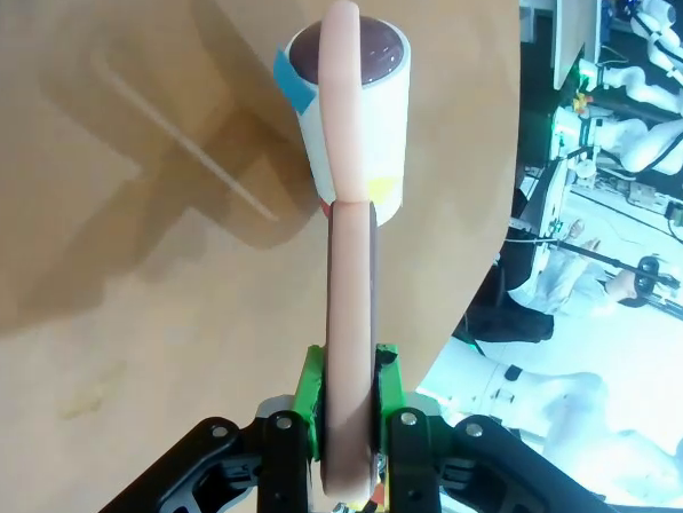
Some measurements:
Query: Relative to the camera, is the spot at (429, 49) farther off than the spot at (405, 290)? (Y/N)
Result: N.
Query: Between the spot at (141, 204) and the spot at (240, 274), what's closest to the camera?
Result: The spot at (141, 204).
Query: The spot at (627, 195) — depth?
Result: 144.0 inches.
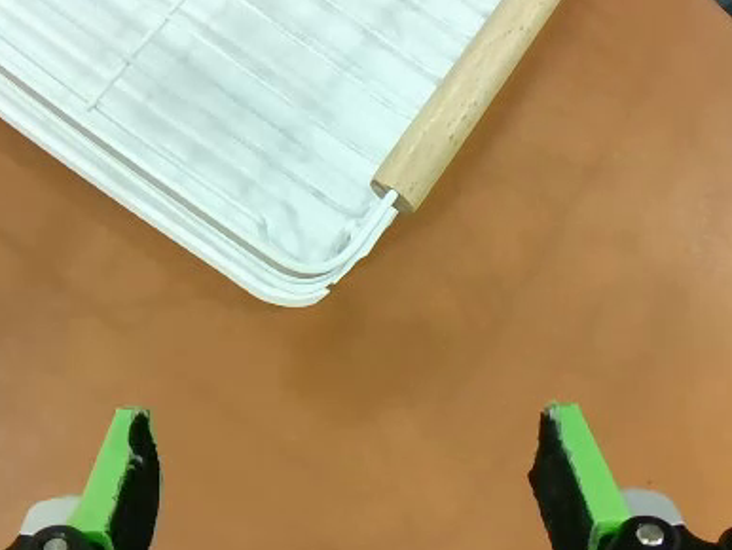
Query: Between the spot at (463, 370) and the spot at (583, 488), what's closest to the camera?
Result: The spot at (583, 488).
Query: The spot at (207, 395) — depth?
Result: 11.5 inches.
